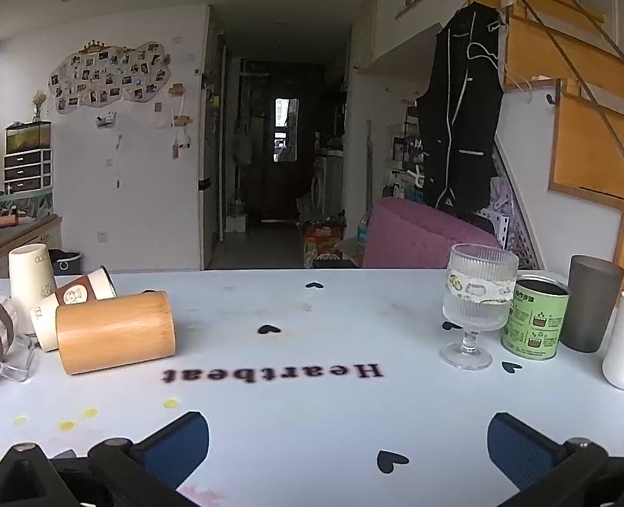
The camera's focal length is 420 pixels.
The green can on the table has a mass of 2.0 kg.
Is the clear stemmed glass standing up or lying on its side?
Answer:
The stemmed glass is standing upright on the table.
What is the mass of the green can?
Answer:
The green can has a mass of 2.0 kg.
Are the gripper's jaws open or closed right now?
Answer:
The jaws are open, with a wide gap between them.
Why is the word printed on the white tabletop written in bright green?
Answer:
It isn't green; the word on the tabletop is printed in a dark colour.
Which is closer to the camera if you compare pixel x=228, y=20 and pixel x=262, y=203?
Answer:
Pixel x=228, y=20.
